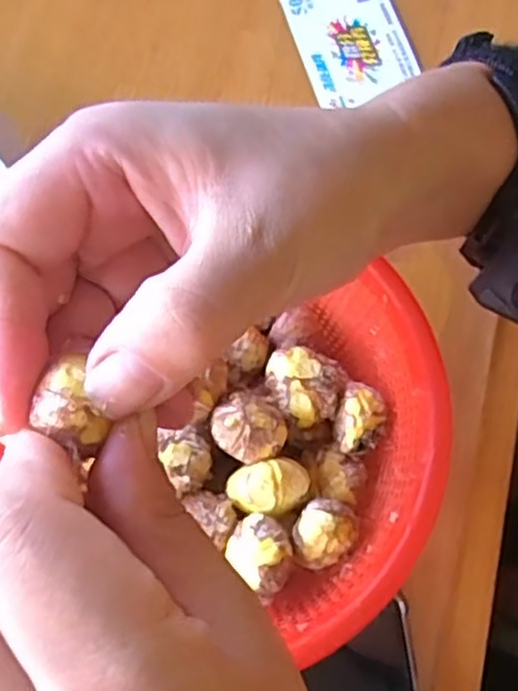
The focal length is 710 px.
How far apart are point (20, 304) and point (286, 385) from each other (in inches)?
4.74

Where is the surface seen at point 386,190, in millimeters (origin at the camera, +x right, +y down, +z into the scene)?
(35, -42, 191)

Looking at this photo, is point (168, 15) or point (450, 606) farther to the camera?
point (168, 15)

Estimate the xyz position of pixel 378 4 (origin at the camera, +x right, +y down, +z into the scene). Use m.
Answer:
(0.062, -0.176, 0.358)

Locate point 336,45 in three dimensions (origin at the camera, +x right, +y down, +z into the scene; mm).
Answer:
(40, -151, 352)

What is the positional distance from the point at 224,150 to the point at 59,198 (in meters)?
0.040

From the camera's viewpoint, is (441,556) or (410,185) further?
(441,556)

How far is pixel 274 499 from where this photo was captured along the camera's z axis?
0.815ft

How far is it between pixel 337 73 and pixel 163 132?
8.07 inches

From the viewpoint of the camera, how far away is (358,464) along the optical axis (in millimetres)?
264

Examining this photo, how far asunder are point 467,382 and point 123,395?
19.1cm

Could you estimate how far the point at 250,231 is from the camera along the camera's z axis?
16.2cm

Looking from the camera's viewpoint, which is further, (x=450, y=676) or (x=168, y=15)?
(x=168, y=15)

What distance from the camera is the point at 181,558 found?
0.157 meters

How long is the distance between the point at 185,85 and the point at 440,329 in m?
0.174

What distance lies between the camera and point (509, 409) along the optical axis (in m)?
0.295

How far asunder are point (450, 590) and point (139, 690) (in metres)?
0.192

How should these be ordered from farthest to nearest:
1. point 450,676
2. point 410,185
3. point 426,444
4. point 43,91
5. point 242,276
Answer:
point 43,91, point 450,676, point 426,444, point 410,185, point 242,276

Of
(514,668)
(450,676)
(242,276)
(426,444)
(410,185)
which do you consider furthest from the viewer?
(514,668)

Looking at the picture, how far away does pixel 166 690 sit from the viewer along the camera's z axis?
0.385 feet

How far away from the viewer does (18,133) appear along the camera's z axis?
34.6 centimetres

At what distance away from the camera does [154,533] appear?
156 mm

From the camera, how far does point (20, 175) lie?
6.48 inches
